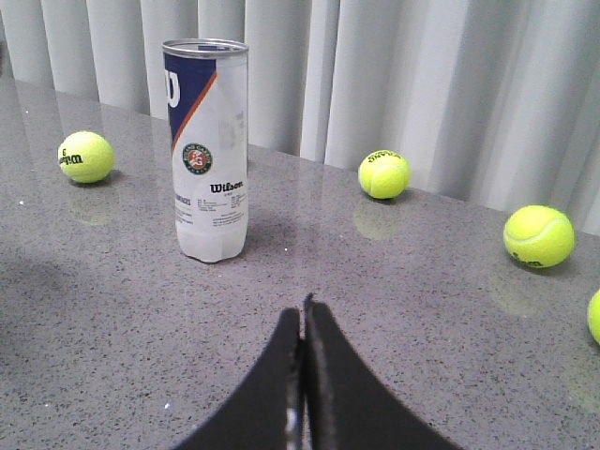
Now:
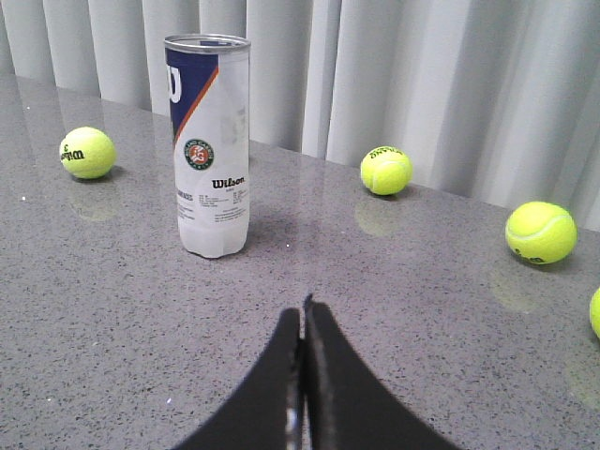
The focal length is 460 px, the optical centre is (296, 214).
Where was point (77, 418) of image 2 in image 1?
[74, 424]
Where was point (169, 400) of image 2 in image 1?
[166, 406]
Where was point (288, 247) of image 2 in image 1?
[286, 251]
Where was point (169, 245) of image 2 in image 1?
[167, 249]
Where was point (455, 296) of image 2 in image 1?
[453, 300]
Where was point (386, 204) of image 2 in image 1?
[385, 208]
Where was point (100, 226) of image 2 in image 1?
[98, 230]
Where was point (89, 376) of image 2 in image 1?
[86, 381]
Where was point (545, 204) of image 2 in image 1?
[543, 208]
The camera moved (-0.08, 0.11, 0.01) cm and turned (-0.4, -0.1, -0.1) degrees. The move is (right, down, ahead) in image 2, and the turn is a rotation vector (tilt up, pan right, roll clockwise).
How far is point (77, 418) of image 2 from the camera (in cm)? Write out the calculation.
In image 1: (74, 424)
Lens distortion: small
With the camera's turn undone = (74, 424) rotated by (0.4, 0.1, 0.1) degrees = (75, 420)
Disparity in x = 75 − 77 = -2 px, too small to triangulate
Estimated depth ≈ 30.2 cm
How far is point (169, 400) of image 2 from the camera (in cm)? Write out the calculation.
In image 1: (166, 406)
Lens distortion: small
With the camera's turn undone = (166, 406) rotated by (0.4, 0.1, 0.1) degrees = (167, 402)
Disparity in x = 167 − 169 = -2 px, too small to triangulate
Estimated depth ≈ 31.9 cm
